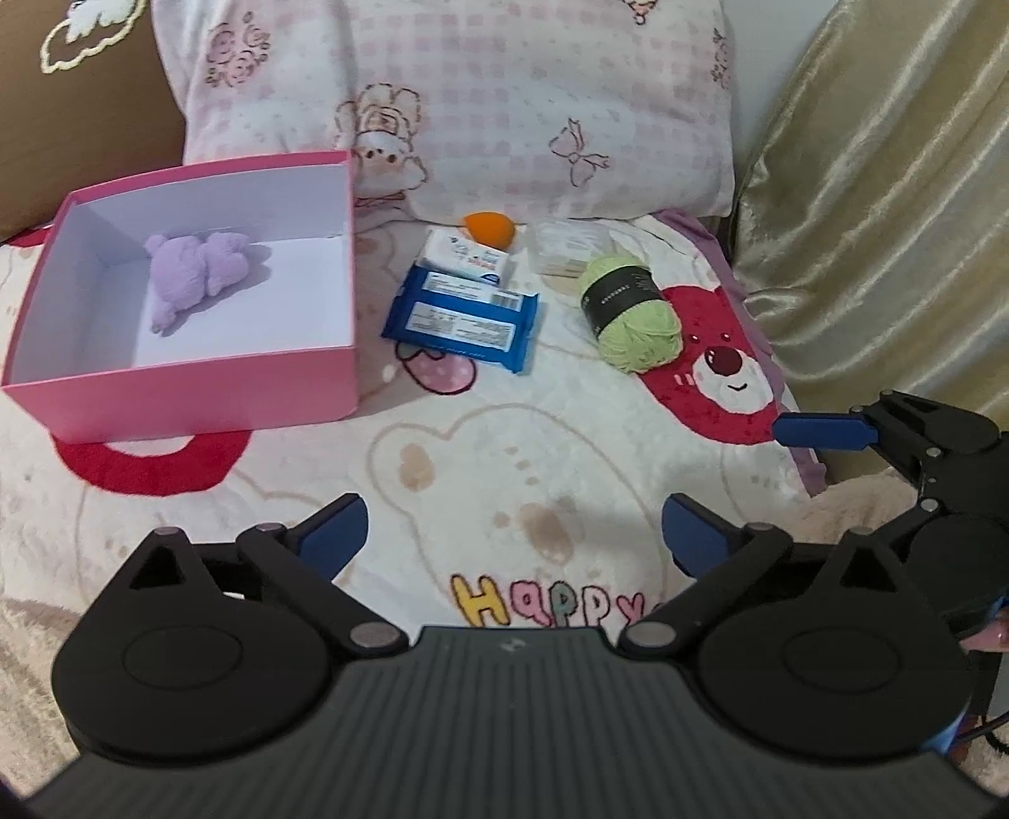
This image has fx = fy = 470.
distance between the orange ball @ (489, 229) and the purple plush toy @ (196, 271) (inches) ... 11.5
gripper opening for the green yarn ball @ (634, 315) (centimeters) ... 7.3
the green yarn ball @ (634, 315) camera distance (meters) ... 0.405
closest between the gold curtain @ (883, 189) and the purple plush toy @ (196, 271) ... purple plush toy
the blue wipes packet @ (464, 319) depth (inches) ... 16.4
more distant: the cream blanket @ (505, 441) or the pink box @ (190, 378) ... cream blanket
